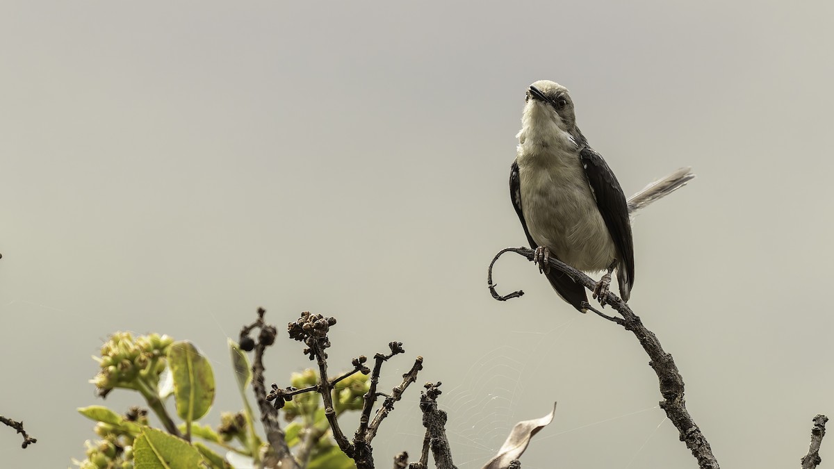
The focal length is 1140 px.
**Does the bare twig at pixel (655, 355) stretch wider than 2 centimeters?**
nope

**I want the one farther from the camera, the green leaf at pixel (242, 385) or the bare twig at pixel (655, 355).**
the bare twig

